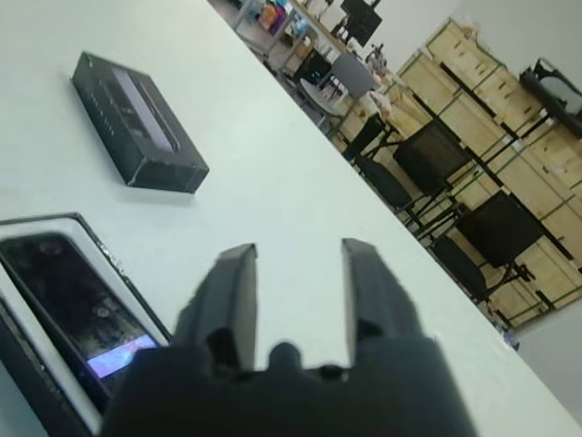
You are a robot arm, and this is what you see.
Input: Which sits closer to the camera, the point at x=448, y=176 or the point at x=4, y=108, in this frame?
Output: The point at x=4, y=108.
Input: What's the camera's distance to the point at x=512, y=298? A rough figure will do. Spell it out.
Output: Eight feet.
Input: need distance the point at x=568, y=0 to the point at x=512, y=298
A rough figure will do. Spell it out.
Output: Seven feet.
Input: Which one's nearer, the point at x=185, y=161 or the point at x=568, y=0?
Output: The point at x=185, y=161.
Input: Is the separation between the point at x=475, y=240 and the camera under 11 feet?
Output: Yes.
